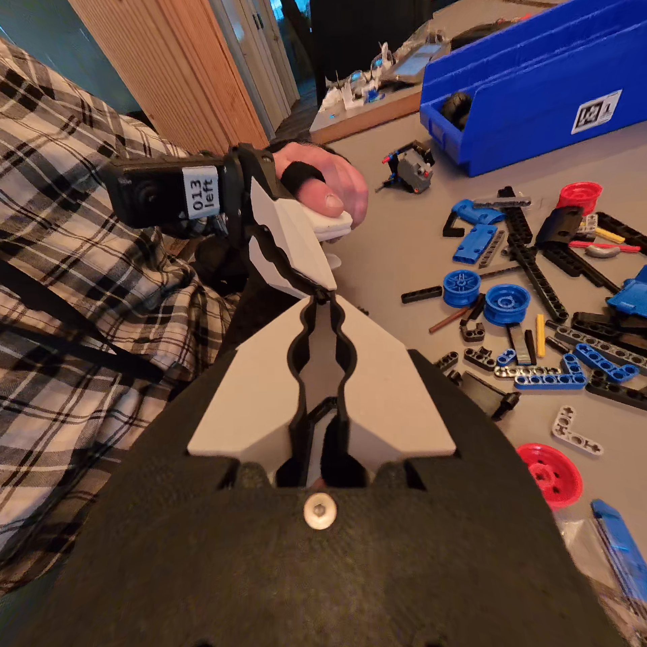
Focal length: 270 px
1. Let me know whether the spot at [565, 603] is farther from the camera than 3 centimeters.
Yep
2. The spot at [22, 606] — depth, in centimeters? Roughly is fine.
26 centimeters
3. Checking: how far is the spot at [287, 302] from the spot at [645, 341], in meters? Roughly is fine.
0.29 meters
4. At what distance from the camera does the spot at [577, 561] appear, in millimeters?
136 millimeters
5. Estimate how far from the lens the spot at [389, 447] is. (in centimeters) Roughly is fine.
6 centimeters
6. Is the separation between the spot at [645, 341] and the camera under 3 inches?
Nope
